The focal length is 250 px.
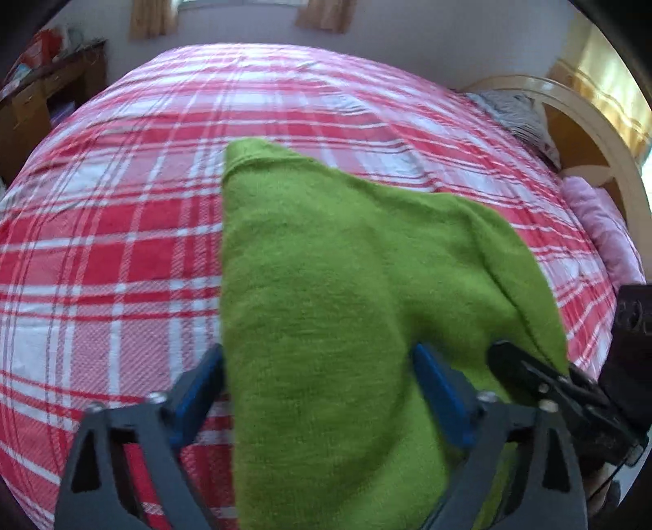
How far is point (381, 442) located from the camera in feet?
0.261

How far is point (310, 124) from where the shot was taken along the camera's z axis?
25.3 cm

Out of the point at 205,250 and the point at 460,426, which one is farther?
the point at 205,250

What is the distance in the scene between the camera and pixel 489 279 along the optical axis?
0.141m

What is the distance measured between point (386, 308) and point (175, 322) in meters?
0.106

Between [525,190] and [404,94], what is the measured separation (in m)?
0.383

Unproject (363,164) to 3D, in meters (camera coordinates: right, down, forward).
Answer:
(0.044, -0.110, 0.223)

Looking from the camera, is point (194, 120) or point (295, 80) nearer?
point (194, 120)

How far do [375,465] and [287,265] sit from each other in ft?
0.287

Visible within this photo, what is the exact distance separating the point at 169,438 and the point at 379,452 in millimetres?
75

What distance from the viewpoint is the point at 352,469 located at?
0.070 meters

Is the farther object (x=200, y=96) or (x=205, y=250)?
(x=200, y=96)

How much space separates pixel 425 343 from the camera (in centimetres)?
10.7

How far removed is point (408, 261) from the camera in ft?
0.448

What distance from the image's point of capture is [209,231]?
15.0 centimetres

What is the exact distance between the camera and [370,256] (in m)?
0.120

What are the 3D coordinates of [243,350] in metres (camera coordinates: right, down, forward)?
(-0.027, 0.027, 0.086)

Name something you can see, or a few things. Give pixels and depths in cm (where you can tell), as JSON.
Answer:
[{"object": "grey pillow", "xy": [514, 114]}, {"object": "red plaid bed", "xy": [122, 229], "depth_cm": 13.3}, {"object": "green knit sweater", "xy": [346, 285], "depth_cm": 9.8}, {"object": "pink cloth", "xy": [602, 229]}, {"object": "headboard", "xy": [587, 134]}]
